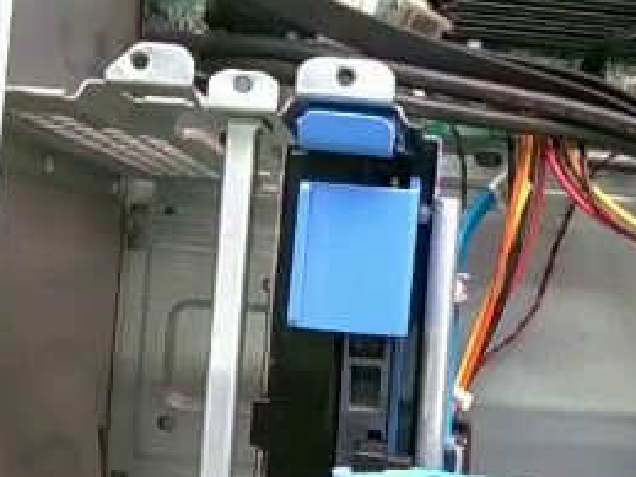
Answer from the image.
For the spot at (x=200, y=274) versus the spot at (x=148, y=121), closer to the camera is the spot at (x=148, y=121).
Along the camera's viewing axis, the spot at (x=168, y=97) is 19.2 cm out.
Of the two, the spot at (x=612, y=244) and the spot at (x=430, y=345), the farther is the spot at (x=612, y=244).
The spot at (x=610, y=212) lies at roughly 24.2 cm from the camera.
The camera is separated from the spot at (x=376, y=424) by 17.6 cm.
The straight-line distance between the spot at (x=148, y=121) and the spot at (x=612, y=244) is 17.7 cm.
